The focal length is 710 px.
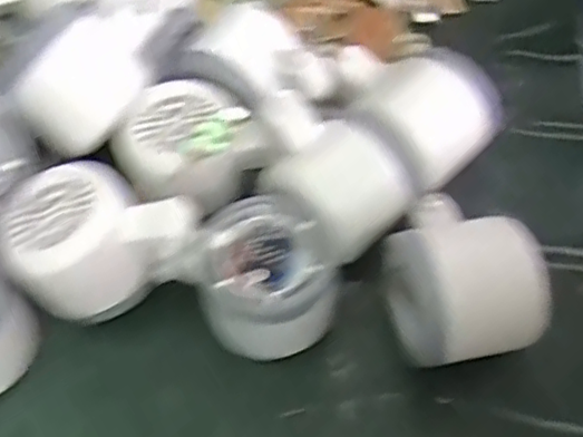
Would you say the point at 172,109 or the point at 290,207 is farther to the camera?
the point at 172,109

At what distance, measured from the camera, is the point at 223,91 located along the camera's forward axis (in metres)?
0.35

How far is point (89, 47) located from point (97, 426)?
17.6cm

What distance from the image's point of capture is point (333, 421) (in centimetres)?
31.2

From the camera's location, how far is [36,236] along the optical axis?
0.30 metres

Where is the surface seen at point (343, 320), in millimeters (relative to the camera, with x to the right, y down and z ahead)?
(25, 49, 342)

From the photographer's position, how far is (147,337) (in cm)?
33.7

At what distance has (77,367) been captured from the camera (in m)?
0.33

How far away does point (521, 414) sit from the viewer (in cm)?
31.2

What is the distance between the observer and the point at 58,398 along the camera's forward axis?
1.065ft

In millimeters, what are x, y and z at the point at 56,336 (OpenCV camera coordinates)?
(-113, 56, 338)

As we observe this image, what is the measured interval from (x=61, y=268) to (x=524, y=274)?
196 millimetres

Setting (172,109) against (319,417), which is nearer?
(319,417)

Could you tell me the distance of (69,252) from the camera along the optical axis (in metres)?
0.30

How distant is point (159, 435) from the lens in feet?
1.03

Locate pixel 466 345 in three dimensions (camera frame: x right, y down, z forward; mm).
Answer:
(74, 53, 300)

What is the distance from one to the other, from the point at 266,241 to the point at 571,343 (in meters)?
0.14

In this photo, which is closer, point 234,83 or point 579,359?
point 579,359

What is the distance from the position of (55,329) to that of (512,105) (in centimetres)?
29.2

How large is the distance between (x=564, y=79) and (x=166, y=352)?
0.881ft

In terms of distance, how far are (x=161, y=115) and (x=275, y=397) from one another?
0.14 meters
